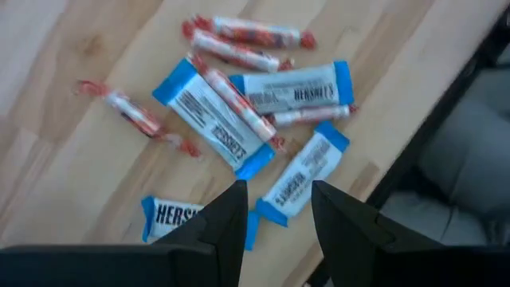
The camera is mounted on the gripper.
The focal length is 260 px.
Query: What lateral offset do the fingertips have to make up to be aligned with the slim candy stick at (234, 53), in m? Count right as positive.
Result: -0.026
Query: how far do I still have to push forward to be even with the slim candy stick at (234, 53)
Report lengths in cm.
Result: 9.0
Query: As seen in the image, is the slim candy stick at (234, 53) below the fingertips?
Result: no
